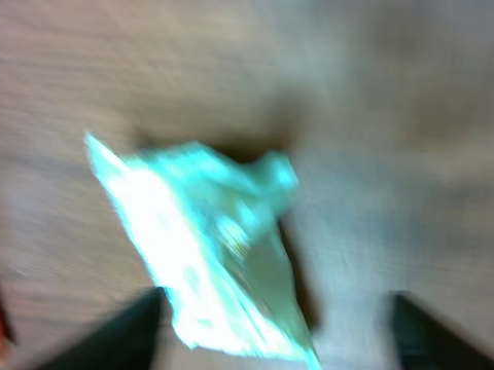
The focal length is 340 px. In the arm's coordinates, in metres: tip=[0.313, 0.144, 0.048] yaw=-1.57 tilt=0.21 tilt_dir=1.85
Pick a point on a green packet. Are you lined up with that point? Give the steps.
Green packet: at (199, 204)
Going straight down, the gripper lands at: (304, 203)
Gap right in the picture ≈ -0.030 m
Gap up in the picture ≈ 0.019 m
Picture right, in the arm's axes = (cos(yaw), sin(yaw)) = (cos(-1.57), sin(-1.57)) = (0.001, -1.000)
Picture up, in the arm's axes = (-sin(yaw), cos(yaw)) = (1.000, 0.001)
Move = gap right × picture right + gap up × picture up = -0.030 × (0.001, -1.000) + 0.019 × (1.000, 0.001) = (0.019, 0.030) m
New position = tip + move = (0.313, 0.144) + (0.019, 0.030) = (0.332, 0.174) m
Distance to move = √(0.019² + 0.030²) = 0.036 m
Lined up (within 0.02 m)? 0.036 ≥ 0.02, so no
